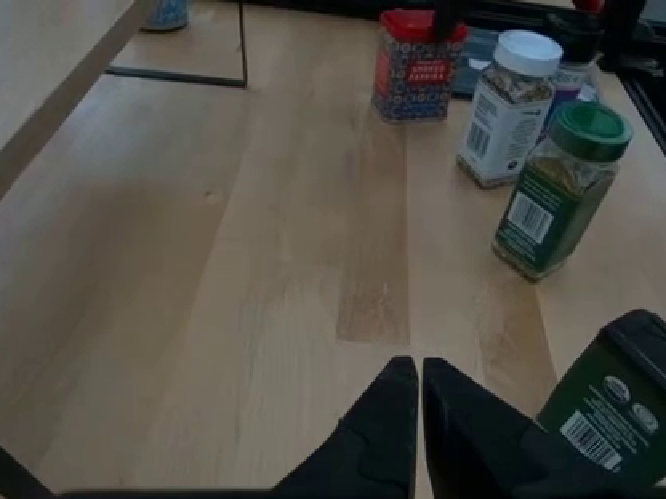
[request] Would nudging the white-capped jar located at [514, 95] a little to the left in the camera's view make the gap between the white-capped jar located at [514, 95] and the gripper smaller or larger?
[reply] smaller
[request] Would a gripper entering from the right border of the photo reach the white-capped jar located at [514, 95] sooner than one entering from the left border?
[reply] yes
[request] Should the gripper head left in the camera's view if it wants to get sideways closer to the green-lidded jar located at [570, 168]?
[reply] no
